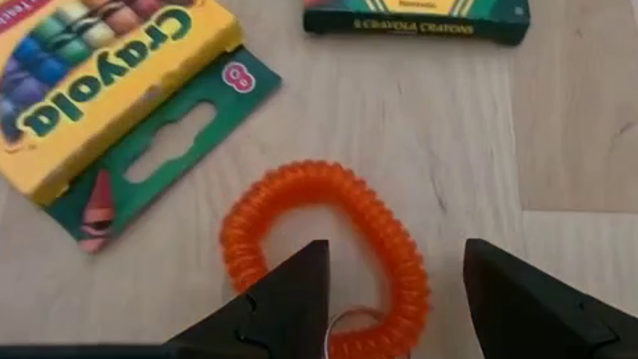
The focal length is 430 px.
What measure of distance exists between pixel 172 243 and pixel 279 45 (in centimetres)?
6.5

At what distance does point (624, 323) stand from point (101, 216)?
115 mm

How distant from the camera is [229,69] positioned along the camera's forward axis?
0.415 feet

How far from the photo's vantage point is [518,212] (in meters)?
0.117

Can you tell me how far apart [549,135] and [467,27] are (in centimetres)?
4.2

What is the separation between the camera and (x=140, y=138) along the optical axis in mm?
119

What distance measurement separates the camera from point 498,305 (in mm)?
82

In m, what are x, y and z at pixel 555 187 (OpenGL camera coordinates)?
(0.069, -0.002, -0.119)

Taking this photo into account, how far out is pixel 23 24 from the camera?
0.121 m

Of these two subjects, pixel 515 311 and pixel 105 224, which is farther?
pixel 105 224

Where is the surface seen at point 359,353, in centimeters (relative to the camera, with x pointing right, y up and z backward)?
(1.0, -4.2, -10.1)

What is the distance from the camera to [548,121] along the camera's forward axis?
0.126 metres

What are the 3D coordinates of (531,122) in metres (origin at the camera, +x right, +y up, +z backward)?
(0.065, 0.017, -0.125)

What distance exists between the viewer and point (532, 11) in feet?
0.455

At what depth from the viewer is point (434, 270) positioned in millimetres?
111

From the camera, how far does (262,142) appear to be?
12.3 cm

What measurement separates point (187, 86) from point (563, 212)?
4.46 inches

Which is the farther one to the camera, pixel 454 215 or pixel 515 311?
pixel 454 215

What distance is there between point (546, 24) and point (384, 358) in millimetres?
118

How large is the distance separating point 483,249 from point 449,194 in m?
0.027
